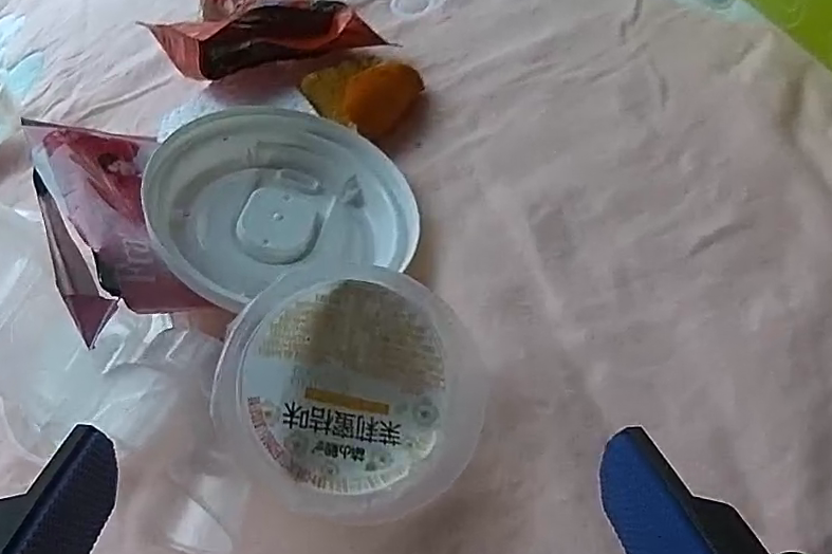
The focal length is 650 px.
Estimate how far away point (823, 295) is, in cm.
17.1
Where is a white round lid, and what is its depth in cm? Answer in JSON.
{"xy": [278, 217], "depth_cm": 22.8}
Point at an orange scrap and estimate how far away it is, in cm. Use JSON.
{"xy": [364, 94], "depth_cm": 26.0}
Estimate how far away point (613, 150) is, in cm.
23.2
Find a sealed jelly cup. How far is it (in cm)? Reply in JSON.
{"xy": [347, 391], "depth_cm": 17.0}
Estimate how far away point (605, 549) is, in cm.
15.4
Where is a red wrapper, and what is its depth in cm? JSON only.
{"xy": [264, 37], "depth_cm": 26.8}
